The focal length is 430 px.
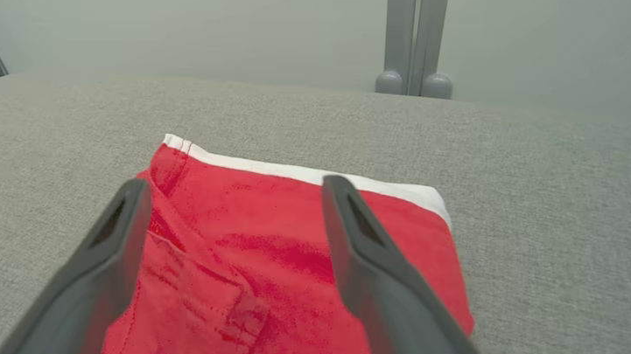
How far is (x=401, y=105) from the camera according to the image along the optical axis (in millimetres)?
384

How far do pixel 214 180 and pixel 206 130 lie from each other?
13.5cm

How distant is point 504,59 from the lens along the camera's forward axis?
2.074 feet

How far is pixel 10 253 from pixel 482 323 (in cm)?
28.1

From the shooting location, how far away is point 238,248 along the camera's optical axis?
19.6 cm

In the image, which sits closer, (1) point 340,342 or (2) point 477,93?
(1) point 340,342

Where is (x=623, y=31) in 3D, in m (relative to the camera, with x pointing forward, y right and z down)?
(0.569, 0.355, -0.171)

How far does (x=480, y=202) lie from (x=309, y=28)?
1.571 feet

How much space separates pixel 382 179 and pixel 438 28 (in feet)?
1.337

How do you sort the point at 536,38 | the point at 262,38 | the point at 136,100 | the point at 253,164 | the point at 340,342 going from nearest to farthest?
1. the point at 340,342
2. the point at 253,164
3. the point at 136,100
4. the point at 536,38
5. the point at 262,38

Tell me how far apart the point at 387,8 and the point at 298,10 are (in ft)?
0.426

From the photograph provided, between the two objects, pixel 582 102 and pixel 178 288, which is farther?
pixel 582 102

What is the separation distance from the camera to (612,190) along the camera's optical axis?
29.2cm

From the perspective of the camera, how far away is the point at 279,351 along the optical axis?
16.8 cm

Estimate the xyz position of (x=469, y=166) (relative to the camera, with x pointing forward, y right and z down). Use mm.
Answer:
(311, 99, -7)

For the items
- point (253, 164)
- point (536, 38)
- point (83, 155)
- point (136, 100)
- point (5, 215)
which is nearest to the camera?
point (253, 164)

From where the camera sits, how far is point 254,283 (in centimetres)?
18.4

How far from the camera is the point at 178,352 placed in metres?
0.162

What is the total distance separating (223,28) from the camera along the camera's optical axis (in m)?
0.721

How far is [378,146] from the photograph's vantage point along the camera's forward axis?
13.01 inches

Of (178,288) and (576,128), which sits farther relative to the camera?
(576,128)

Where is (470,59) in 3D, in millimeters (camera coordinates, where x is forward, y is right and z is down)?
(647, 210, -163)

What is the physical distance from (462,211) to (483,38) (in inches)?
16.71
